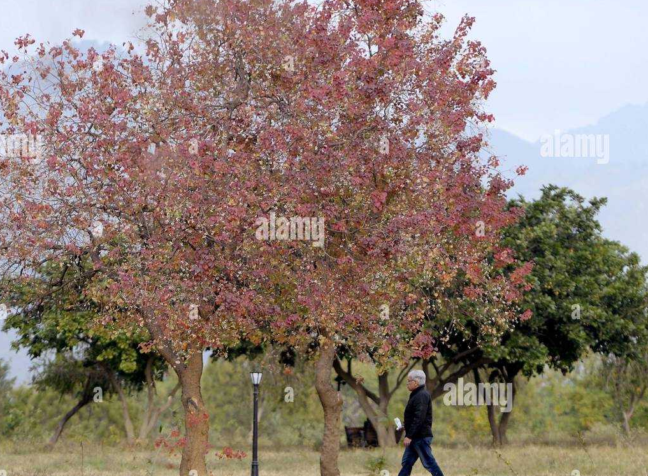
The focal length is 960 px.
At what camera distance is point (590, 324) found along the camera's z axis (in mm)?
36154

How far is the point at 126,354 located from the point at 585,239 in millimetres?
18707

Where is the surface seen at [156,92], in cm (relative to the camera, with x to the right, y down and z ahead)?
(-300, -260, 1722)

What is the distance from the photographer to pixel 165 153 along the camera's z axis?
16.2m

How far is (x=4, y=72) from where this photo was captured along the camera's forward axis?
1688 cm

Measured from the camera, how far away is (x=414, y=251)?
16972mm

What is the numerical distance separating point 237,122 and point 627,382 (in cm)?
3761

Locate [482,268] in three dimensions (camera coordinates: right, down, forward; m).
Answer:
(3.32, 0.64, 20.26)

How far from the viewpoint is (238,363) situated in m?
68.2

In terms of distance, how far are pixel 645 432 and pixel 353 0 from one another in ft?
122

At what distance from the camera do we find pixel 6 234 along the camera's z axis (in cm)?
1637

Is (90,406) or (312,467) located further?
(90,406)

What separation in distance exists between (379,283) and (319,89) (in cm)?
367

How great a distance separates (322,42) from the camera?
17767 mm

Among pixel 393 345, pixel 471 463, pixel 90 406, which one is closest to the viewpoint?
pixel 393 345

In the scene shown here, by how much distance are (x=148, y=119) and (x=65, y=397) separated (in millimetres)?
55312

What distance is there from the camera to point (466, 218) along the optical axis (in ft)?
62.8

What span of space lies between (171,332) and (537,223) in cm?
2375

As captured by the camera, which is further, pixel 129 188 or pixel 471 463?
pixel 471 463

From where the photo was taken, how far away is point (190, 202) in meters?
15.6

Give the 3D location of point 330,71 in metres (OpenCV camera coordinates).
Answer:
(0.11, -3.03, 17.56)

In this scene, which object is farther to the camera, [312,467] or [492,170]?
[312,467]

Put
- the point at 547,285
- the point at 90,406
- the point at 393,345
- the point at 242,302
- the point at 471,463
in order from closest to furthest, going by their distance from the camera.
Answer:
the point at 242,302, the point at 393,345, the point at 471,463, the point at 547,285, the point at 90,406
